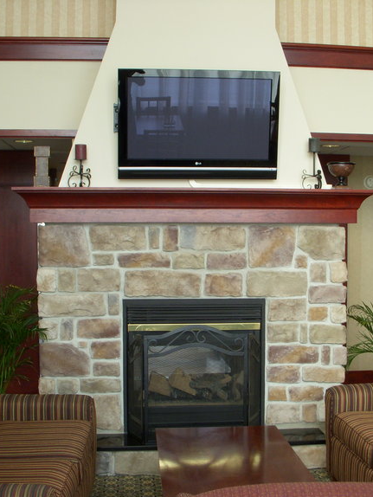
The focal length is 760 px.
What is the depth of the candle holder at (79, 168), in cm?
518.2
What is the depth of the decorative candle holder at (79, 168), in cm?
518.2
